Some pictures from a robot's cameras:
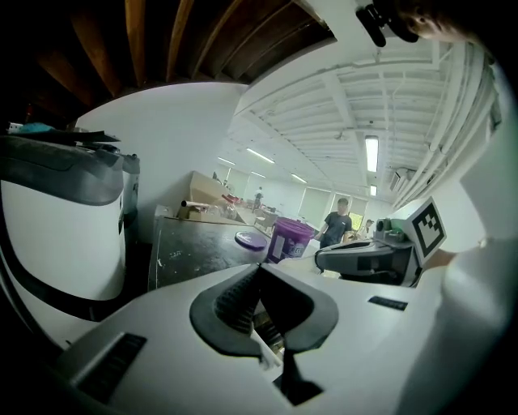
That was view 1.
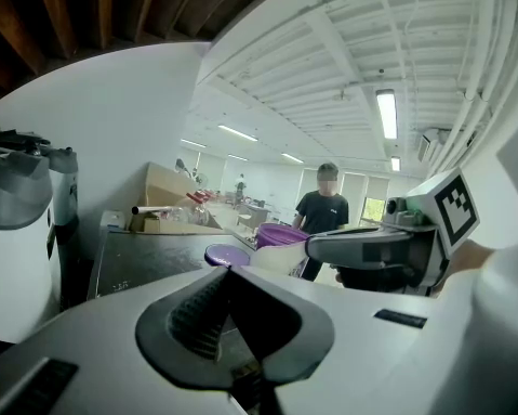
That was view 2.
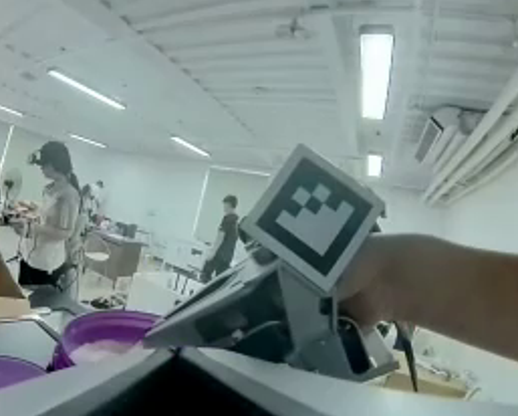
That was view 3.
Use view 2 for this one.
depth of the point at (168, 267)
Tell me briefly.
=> Roughly 0.40 meters.
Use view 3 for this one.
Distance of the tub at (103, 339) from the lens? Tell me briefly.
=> 0.27 meters from the camera.
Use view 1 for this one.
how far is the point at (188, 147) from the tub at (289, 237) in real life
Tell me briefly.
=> Estimated: 1.44 meters.
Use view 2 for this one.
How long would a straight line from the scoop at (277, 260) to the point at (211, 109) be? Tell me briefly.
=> 3.84 meters
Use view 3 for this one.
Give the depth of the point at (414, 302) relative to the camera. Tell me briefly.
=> Roughly 0.21 meters from the viewpoint.
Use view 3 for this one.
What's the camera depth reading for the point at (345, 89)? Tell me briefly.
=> About 2.58 meters.
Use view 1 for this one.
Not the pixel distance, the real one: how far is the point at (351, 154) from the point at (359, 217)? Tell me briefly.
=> Looks like 2.50 meters.
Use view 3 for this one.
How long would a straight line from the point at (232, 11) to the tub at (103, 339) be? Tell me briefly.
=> Just about 2.40 meters.
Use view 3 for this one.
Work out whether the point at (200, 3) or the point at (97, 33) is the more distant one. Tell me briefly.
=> The point at (97, 33) sits farther back.
